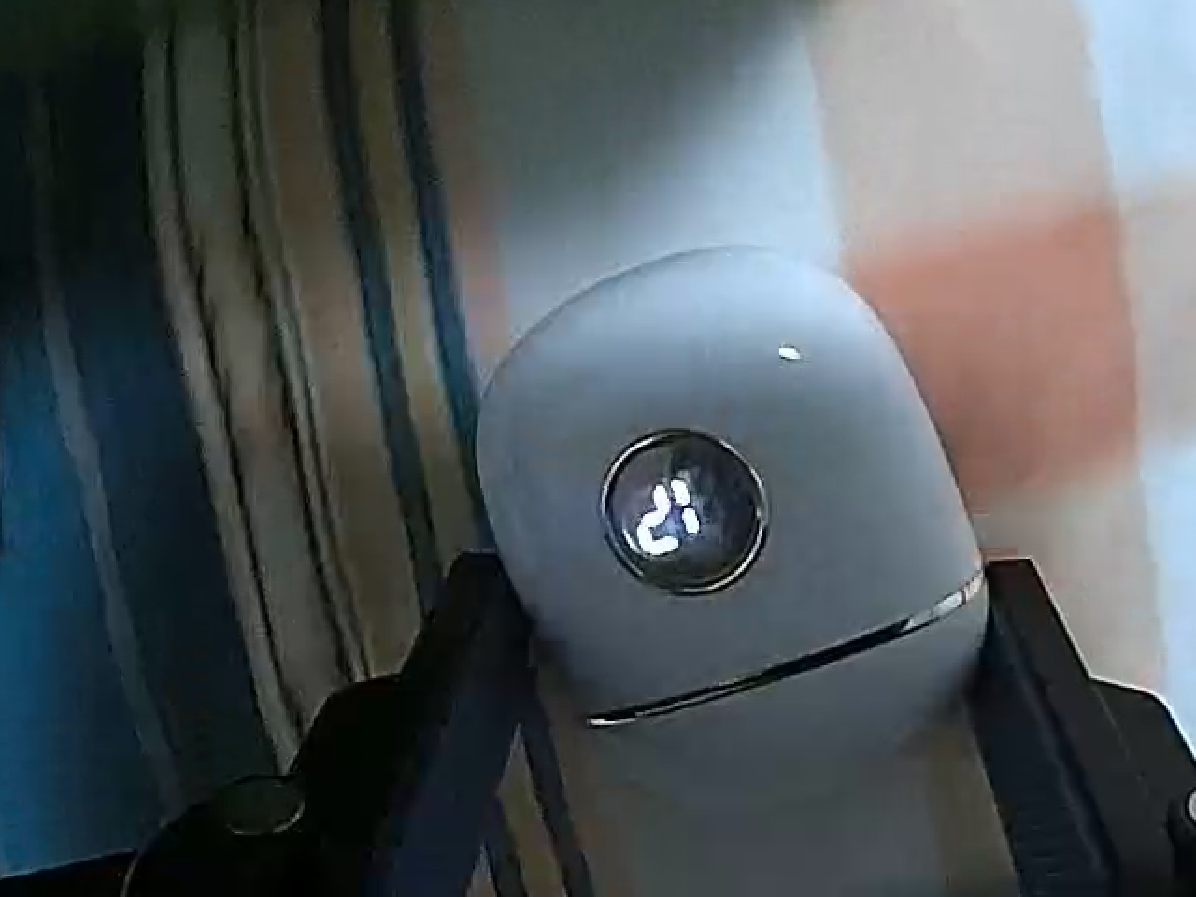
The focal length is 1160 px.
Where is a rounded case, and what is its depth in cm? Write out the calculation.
Position in the image: (724, 498)
Edges: (522, 598), (939, 440)
Size in the image = √((939 - 522)² + (598 - 440)²) = 446 px
Physical size ≈ 4.1 cm
Depth = focal length · physical size / size in the image = 1160 · 4.1 / 446 = 10.7 cm
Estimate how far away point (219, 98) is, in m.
0.12
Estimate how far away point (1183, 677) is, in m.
0.11
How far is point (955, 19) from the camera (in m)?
0.11
